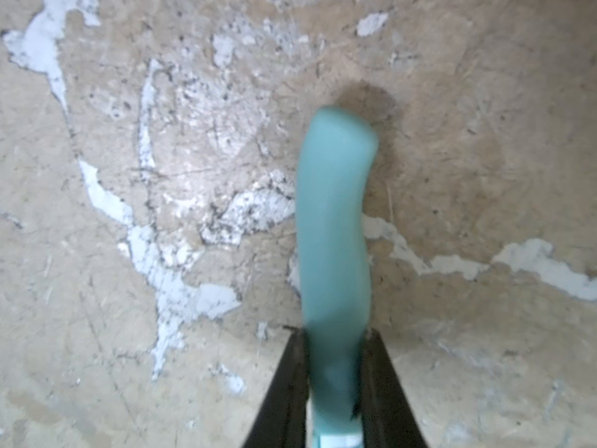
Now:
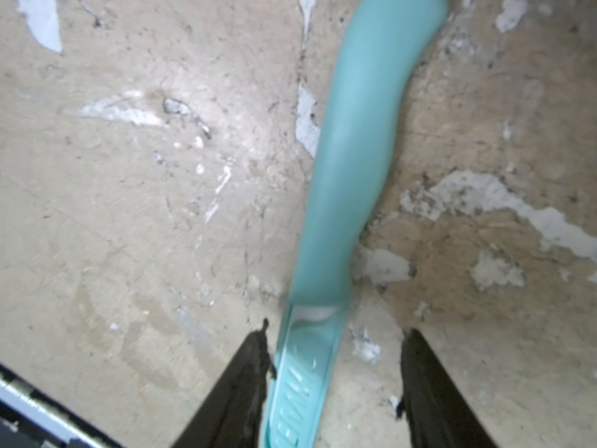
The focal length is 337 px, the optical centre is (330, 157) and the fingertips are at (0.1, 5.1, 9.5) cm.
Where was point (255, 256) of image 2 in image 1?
[99, 324]
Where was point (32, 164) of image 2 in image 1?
out of view
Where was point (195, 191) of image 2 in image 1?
[27, 279]
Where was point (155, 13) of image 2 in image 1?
out of view
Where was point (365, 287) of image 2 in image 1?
[206, 324]
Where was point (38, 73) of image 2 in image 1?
out of view
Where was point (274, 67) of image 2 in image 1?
[53, 151]
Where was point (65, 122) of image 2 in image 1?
out of view
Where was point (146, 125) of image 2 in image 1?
out of view
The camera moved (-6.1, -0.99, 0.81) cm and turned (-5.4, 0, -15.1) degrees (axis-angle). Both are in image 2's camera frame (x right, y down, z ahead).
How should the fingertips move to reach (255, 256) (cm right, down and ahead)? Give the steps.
Match in image 1: (99, 324)
Lens distortion: small
With the camera's turn undone = (99, 324) rotated by (5.4, 0, 15.1) degrees = (76, 224)
Disparity in x = 76 - 255 = -179 px
Pixels from centre = 76 - 330 = -254 px
Depth = (focal length * move right - pixels from centre * move ahead) / disparity = (337 * (-6.1) - (-254) * 0.81) / (-179) = (-2055.7 - (-205.74)) / (-179) = -1849.96 / (-179) = 10.3 cm
Right of the camera ~ -2.3 cm
Down from the camera ~ 2.8 cm
Offset = (right, down, depth) - fingertips = (-2.3, 2.8, 10.3) - (0.1, 5.1, 9.5) = (-2.4, -2.3, 0.8) cm
Between the fingers? no
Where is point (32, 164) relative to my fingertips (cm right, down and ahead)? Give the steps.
Match in image 1: out of view, so can't triangulate
Depth by eye ~ 10.4 cm
Right of the camera = (x - centre x) * depth / focal length = (32 - 330) * 10.4 / 337 = -9.2 cm
Down from the camera = (y - centre y) * depth / focal length = (164 - 157) * 10.4 / 337 = 0.2 cm
Offset = (right, down, depth) - fingertips = (-9.2, 0.2, 10.4) - (0.1, 5.1, 9.5) = (-9.3, -4.9, 0.9) cm
Between the fingers? no
